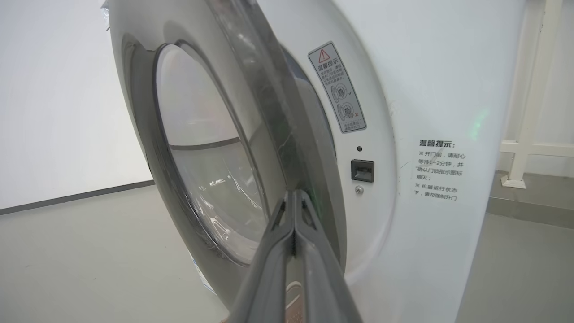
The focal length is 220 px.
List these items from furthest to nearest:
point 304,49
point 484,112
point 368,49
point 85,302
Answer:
point 85,302, point 304,49, point 368,49, point 484,112

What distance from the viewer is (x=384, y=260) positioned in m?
0.211

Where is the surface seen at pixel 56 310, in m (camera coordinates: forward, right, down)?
(0.620, -0.697, 0.455)

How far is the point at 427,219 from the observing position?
6.58 inches

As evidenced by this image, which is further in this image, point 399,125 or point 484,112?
point 399,125

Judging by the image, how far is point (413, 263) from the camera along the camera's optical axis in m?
0.187

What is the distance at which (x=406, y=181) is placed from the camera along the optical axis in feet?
0.548

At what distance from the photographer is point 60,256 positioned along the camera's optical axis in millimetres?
864

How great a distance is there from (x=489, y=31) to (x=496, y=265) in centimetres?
74.0

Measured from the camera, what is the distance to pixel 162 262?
0.778m

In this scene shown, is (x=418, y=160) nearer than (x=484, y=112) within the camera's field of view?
No

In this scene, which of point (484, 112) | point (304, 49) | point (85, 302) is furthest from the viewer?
point (85, 302)

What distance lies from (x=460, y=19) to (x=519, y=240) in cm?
86.6

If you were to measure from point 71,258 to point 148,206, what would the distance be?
392mm

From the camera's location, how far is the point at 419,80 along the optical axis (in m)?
0.139

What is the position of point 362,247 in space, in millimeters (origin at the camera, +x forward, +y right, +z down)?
(233, 82, 92)

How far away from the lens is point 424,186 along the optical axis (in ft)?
0.523

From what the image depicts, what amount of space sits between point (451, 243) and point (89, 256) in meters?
1.182

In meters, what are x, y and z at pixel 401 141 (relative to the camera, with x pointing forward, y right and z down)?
(0.159, 0.084, -0.015)

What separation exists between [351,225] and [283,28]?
0.204m

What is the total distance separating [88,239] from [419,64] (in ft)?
4.436

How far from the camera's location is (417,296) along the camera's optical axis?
0.197 meters

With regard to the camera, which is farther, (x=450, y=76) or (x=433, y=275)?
(x=433, y=275)
